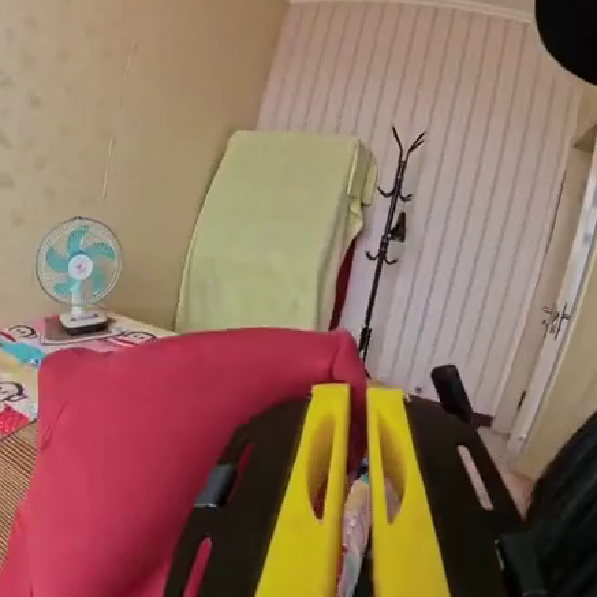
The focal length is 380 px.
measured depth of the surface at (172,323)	289 centimeters
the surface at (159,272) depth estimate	272 centimeters
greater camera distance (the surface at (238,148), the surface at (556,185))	the surface at (238,148)
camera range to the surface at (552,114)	220 centimeters
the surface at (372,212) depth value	279 centimeters
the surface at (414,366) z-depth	270 centimeters
